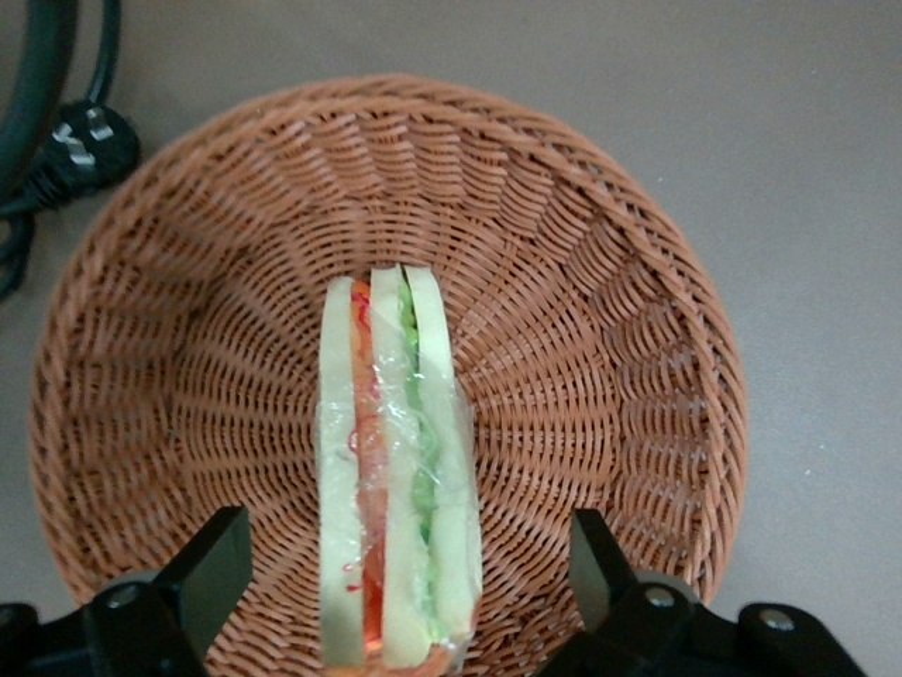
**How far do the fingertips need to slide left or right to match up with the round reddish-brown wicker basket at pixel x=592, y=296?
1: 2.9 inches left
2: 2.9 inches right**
2

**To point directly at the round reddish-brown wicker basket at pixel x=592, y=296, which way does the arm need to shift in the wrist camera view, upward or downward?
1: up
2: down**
1

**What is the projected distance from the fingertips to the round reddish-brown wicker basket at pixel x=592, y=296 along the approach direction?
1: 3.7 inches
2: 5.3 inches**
1

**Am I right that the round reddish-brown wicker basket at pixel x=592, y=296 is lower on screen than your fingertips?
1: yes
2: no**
2

